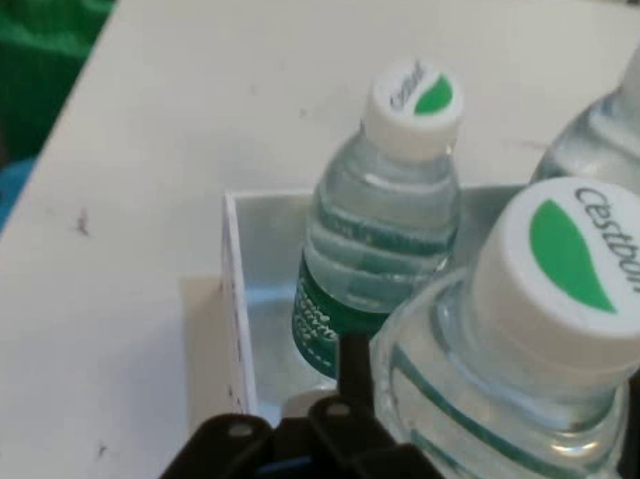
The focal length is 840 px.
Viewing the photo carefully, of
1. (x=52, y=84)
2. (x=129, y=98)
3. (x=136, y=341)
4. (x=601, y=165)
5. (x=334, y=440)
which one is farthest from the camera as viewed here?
(x=52, y=84)

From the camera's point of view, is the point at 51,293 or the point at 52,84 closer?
the point at 51,293

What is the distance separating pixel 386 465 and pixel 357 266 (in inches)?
8.31

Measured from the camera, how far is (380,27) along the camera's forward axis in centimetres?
61.6

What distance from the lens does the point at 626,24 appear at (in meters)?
0.644

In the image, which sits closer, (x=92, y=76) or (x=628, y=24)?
(x=92, y=76)

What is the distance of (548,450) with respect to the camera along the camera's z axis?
15.6cm

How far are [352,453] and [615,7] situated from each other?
616 millimetres

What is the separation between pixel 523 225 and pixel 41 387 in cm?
32.6

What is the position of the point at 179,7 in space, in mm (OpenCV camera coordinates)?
(-101, -167, 607)

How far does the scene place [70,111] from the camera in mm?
531

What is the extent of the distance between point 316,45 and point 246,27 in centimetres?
5.2

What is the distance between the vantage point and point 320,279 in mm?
336

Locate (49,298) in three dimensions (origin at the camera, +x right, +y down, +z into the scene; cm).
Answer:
(-14.2, 3.1, 44.6)

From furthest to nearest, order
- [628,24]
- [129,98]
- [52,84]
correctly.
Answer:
[52,84]
[628,24]
[129,98]

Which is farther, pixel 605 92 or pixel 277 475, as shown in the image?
pixel 605 92

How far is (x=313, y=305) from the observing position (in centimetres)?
35.1

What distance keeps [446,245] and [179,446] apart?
16.9 centimetres

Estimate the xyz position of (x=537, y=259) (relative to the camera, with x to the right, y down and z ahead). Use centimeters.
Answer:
(3.7, 0.3, 14.2)

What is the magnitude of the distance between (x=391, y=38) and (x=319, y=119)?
10.4 cm

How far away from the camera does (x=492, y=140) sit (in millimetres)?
550

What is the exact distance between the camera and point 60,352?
16.83 inches

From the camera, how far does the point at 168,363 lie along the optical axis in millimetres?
429
